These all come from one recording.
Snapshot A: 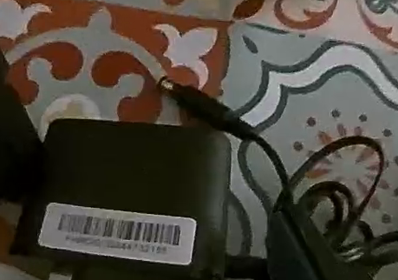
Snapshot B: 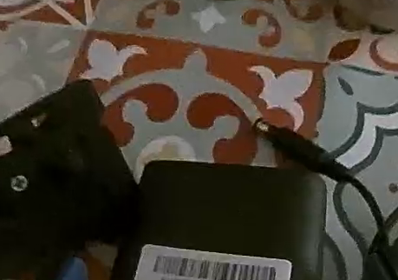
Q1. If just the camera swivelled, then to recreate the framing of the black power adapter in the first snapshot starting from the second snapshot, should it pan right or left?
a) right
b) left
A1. a

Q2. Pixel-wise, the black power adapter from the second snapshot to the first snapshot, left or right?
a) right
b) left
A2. b

